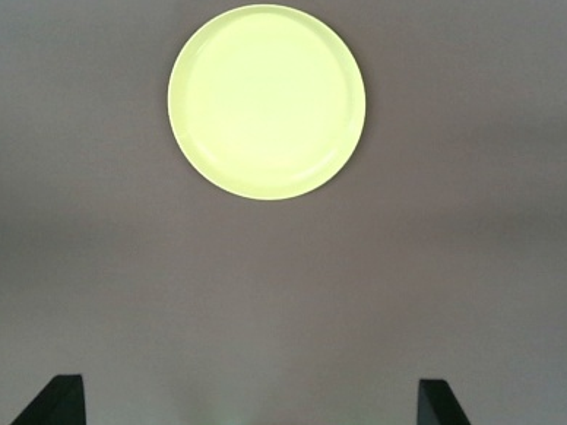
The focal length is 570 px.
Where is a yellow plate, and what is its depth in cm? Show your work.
Pixel: (266, 91)
Edge pixels: (168, 102), (364, 102)
Size in pixels = 364 - 168 = 196 px
Actual size: about 18.5 cm
Distance from the camera = focal length * actual size / size in pixels = 570 * 18.5 / 196 = 53.8 cm
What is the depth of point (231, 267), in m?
0.61
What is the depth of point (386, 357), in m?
0.64
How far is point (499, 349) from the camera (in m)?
0.63
